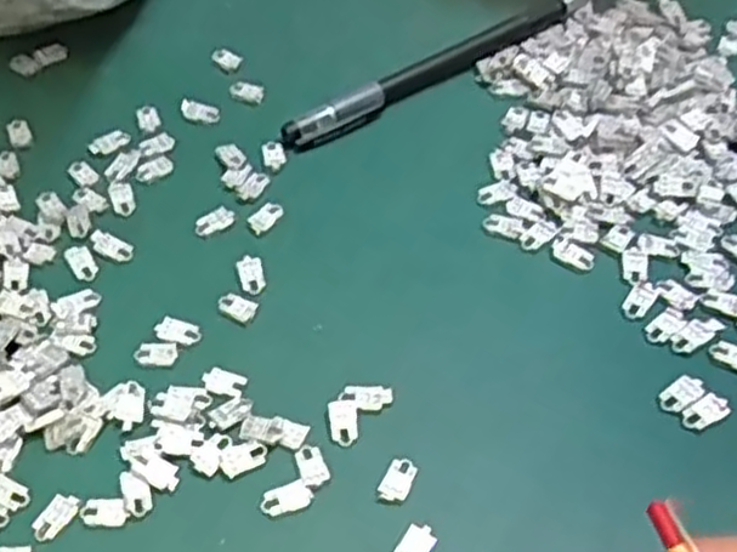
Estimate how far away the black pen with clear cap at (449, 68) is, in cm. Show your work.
Opposite edges: (282, 146), (589, 0)
Actual size ~ 14.2 cm
Size in the image = sqrt((589 - 282)**2 + (146 - 0)**2) = 340 px
Focal length ~ 870 px
Depth = focal length * actual size / size in the image = 870 * 14.2 / 340 = 36.3 cm
